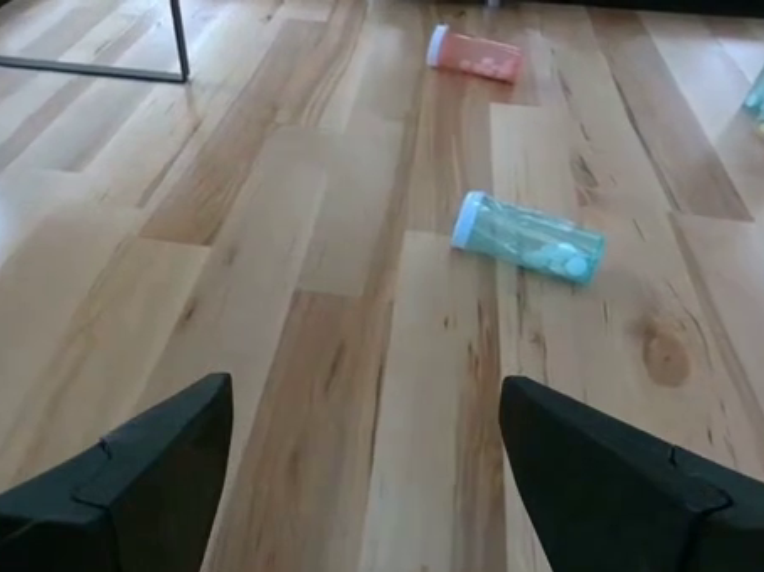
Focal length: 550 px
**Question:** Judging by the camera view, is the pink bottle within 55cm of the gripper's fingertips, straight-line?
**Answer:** Yes.

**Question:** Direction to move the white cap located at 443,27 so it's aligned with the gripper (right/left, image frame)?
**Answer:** Left.

